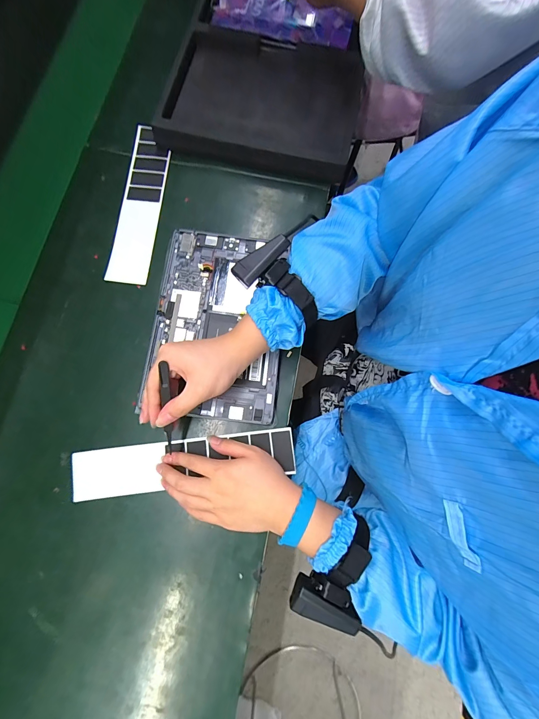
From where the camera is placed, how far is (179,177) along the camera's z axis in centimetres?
45.6

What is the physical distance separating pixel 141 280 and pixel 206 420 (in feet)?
0.715

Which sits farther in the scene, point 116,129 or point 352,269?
point 116,129

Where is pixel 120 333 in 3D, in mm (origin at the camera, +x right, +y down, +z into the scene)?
(-203, -35, 402)

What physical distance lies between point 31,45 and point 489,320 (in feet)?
5.649

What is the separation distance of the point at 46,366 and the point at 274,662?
3.752ft

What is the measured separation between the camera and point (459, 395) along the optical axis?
0.211m

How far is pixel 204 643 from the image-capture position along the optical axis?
331 mm

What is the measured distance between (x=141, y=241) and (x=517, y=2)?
1.449 ft

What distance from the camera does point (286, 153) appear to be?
1.421 feet

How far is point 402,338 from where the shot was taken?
0.297 m

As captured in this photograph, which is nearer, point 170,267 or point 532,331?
point 532,331

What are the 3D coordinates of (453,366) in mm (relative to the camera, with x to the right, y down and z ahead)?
(139, 5, 224)

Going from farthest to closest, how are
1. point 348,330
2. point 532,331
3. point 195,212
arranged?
point 348,330 → point 195,212 → point 532,331

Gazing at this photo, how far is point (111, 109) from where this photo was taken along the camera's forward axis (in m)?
0.468

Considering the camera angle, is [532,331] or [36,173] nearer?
[532,331]

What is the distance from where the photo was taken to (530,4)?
0.229m

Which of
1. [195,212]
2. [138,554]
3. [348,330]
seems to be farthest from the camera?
[348,330]

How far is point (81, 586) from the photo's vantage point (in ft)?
1.117

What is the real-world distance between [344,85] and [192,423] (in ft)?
1.943

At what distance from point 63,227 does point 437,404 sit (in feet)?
1.708

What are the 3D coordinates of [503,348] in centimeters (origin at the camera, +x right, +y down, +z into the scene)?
(14.7, -0.7, 18.6)

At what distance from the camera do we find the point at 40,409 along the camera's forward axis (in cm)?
37.5
